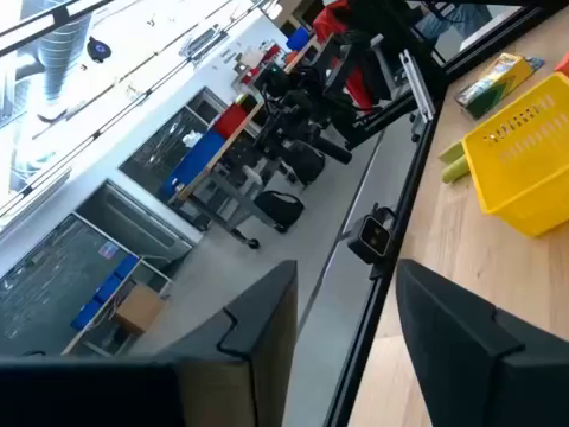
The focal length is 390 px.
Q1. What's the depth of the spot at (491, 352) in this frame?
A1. Roughly 5.7 centimeters from the viewpoint.

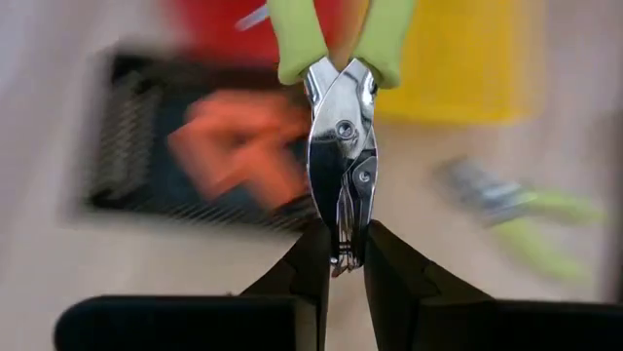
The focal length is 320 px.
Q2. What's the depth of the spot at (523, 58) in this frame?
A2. Roughly 28.0 centimeters from the viewpoint.

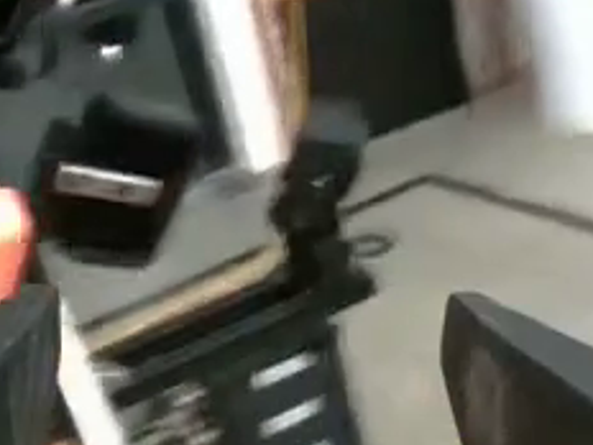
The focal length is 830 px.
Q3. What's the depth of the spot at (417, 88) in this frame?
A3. Roughly 390.2 centimeters from the viewpoint.

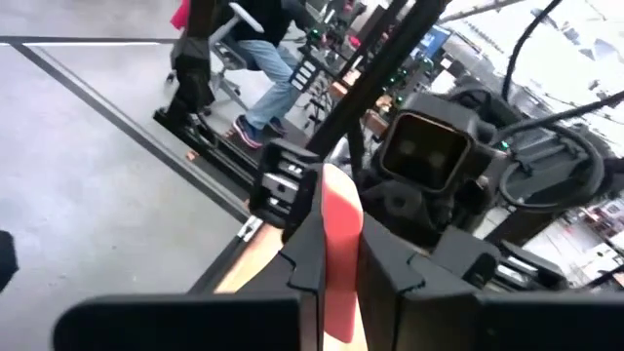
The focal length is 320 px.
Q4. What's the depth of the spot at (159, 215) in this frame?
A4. Roughly 144.9 centimeters from the viewpoint.

